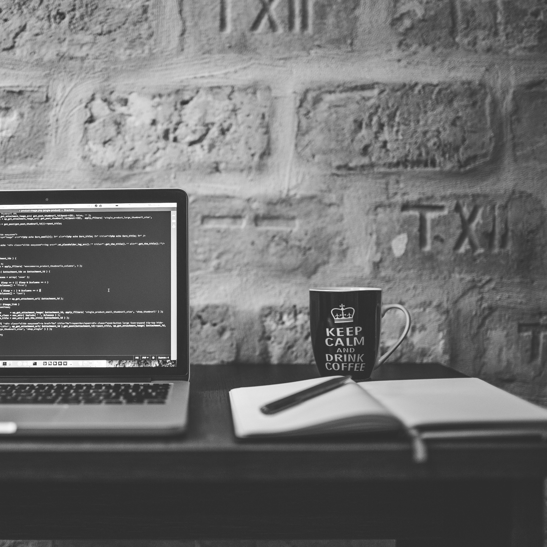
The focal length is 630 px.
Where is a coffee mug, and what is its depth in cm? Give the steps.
Pixel: (349, 330)
Edge pixels: (348, 287), (353, 379)
Size in the image = √((353 − 348)² + (379 − 287)²) = 92 px
Actual size ≈ 9.0 cm
Distance = focal length × actual size ÷ size in the image = 630 × 9.0 ÷ 92 = 61.6 cm
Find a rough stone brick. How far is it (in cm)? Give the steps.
Pixel: (396, 126)
Edge pixels: (298, 129), (491, 125)
Size in the image = √((491 − 298)² + (129 − 125)²) = 193 px
Actual size ≈ 22.5 cm
Distance = focal length × actual size ÷ size in the image = 630 × 22.5 ÷ 193 = 73.4 cm
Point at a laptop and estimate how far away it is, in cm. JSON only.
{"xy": [33, 320], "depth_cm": 63.9}
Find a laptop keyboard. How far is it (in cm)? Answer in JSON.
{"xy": [24, 393], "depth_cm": 54.7}
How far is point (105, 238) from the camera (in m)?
0.651
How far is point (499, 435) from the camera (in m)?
0.449
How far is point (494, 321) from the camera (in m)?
0.732
